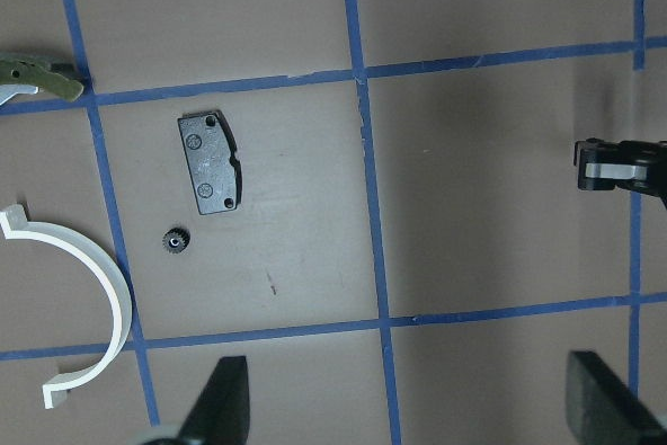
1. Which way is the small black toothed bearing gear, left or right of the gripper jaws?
left
